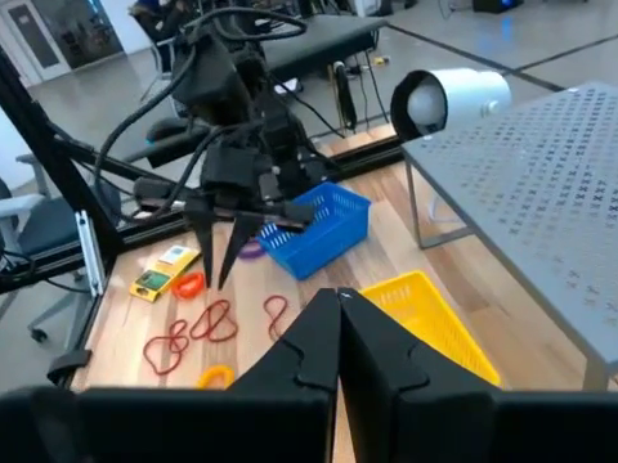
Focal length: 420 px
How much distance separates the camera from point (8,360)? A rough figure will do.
around 1975 mm
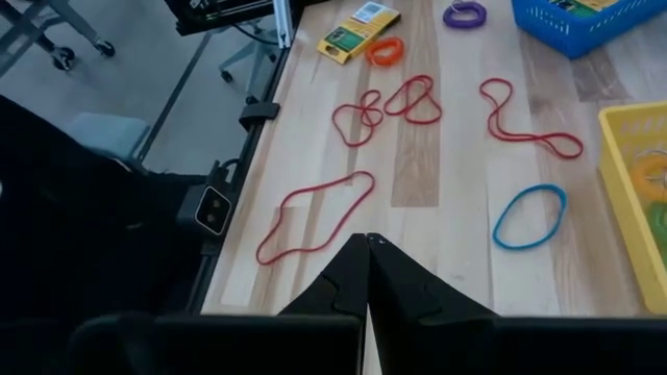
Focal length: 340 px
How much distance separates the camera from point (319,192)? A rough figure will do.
around 377 mm
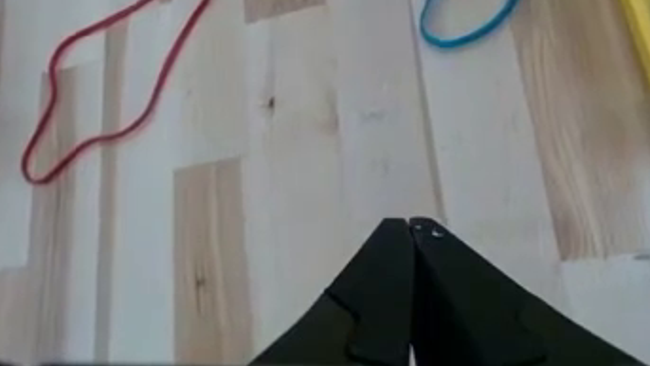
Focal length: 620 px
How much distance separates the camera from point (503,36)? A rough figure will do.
around 281 mm
